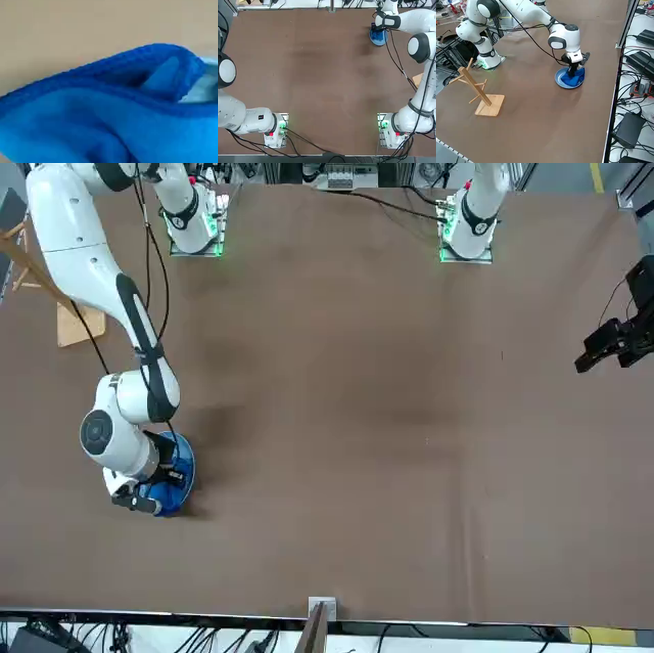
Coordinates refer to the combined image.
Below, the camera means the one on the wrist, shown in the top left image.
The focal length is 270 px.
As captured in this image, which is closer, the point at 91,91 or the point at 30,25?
the point at 91,91

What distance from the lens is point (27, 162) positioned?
13.1 centimetres

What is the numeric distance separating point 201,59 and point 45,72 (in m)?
0.096

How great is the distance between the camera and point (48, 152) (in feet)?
0.424

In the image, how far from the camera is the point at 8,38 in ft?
0.585

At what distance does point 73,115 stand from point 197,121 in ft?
0.208

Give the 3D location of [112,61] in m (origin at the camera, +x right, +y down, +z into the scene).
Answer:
(0.002, -0.011, 0.148)

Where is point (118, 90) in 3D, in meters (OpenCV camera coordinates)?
(0.005, 0.005, 0.137)

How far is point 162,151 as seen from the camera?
5.25 inches

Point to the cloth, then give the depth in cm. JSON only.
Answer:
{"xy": [134, 142], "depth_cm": 13.4}

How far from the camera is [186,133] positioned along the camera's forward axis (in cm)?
13.3

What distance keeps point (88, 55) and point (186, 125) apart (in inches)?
3.00

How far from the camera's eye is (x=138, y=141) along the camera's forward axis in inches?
5.27

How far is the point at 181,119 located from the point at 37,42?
0.102 meters

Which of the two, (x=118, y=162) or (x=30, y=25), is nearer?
(x=118, y=162)

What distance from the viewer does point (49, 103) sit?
135mm

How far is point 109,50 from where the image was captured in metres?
0.171

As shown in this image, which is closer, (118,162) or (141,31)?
(118,162)
